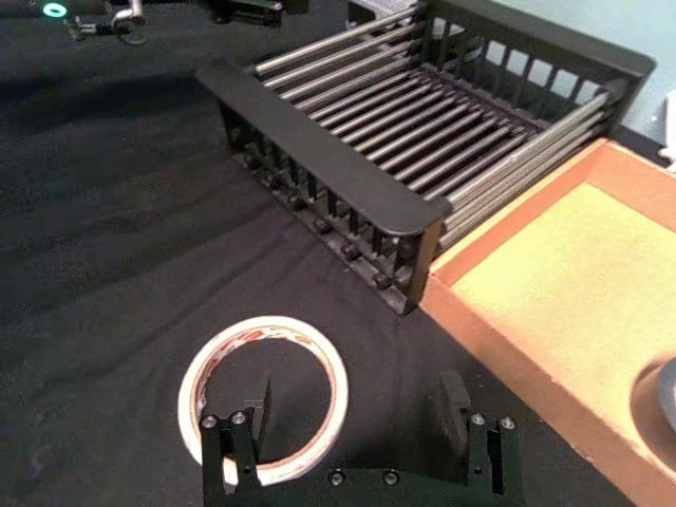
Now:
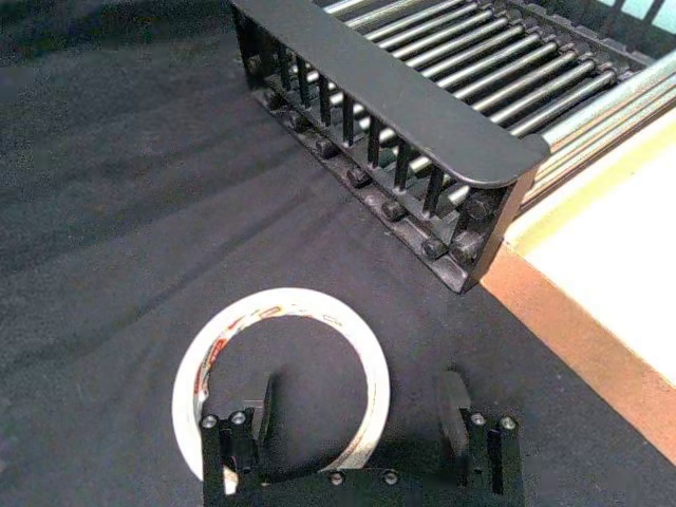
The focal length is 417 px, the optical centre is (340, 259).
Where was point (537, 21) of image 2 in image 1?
[465, 93]
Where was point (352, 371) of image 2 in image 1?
[319, 379]
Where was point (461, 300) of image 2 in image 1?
[404, 320]
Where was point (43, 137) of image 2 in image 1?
[57, 198]
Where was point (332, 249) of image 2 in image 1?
[302, 284]
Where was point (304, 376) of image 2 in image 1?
[282, 384]
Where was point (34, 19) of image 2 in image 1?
[43, 95]
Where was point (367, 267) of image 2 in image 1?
[330, 297]
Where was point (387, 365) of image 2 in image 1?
[346, 374]
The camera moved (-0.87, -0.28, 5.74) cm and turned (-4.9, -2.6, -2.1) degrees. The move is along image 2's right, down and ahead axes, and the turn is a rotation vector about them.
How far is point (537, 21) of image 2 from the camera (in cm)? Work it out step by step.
Same point in image 1: (465, 93)
Lens distortion: small
Without the rotation = (465, 93) rotated by (4.9, 2.6, 2.1) degrees = (498, 53)
Shift in x = 498 − 537 = -39 px
Pixels from centre = 498 − 340 = 158 px
Depth = (focal length × move right − pixels from centre × move ahead) ÷ shift = (417 × (-0.87) − 158 × 5.74) ÷ (-39) = (-362.79 − 906.92) ÷ (-39) = -1269.71 ÷ (-39) = 32.6 cm
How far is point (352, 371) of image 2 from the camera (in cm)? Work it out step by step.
Same point in image 1: (319, 379)
Lens distortion: small
Without the rotation = (319, 379) rotated by (4.9, 2.6, 2.1) degrees = (335, 341)
Shift in y = 341 − 371 = -30 px
Pixels from centre = 341 − 259 = 82 px
Depth = (focal length × move down − pixels from centre × move ahead) ÷ shift = (417 × (-0.28) − 82 × 5.74) ÷ (-30) = (-116.76 − 470.68) ÷ (-30) = -587.44 ÷ (-30) = 19.6 cm
